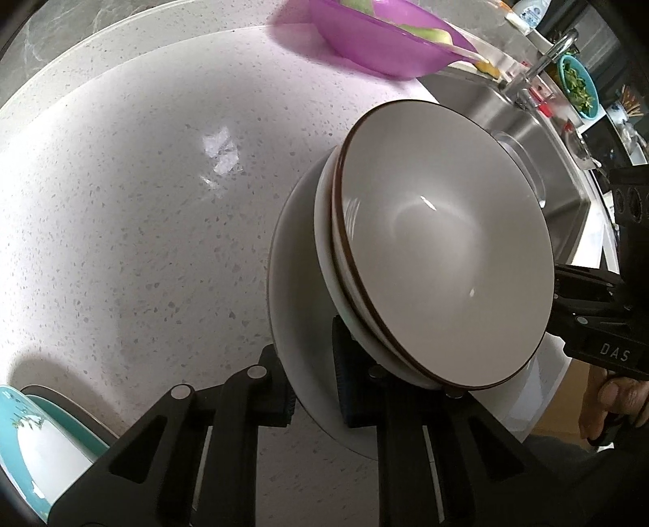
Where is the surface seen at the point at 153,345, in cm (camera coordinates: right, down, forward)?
(-6.4, 3.3, 7.9)

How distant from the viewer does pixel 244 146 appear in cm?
11.4

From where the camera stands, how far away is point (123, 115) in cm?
10.3

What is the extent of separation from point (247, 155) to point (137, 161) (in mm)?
61

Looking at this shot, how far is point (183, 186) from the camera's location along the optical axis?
100mm

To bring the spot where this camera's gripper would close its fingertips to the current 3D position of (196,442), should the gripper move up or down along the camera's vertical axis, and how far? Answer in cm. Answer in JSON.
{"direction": "down", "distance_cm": 2.0}

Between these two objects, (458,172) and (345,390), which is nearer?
(345,390)

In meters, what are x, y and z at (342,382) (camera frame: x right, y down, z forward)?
(0.008, 0.037, 0.070)

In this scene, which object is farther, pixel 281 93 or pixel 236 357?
pixel 281 93

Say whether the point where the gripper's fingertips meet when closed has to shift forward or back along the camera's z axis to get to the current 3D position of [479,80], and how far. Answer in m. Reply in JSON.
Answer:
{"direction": "forward", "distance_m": 0.212}

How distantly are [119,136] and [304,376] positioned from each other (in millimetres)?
158

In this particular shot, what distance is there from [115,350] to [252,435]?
0.07 meters

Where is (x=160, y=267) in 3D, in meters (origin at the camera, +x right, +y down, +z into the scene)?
(-0.064, 0.003, 0.088)

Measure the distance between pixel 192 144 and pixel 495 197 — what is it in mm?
153

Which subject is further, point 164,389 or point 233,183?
point 233,183

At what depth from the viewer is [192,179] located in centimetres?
10.2

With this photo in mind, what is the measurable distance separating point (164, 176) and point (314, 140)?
3.14 inches

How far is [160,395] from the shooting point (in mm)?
74

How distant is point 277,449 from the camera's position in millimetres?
79

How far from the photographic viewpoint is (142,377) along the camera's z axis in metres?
0.07

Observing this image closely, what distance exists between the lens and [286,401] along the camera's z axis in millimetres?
67

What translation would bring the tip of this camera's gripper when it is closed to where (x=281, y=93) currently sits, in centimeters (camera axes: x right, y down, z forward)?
(-2.2, -14.0, 0.1)

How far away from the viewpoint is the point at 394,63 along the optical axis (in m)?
0.17

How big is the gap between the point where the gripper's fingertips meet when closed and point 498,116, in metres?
0.70

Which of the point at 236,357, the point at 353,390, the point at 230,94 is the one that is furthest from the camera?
the point at 230,94

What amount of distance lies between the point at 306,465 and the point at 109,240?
131 mm

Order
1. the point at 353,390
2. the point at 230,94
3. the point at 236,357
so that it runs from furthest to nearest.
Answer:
the point at 230,94, the point at 236,357, the point at 353,390
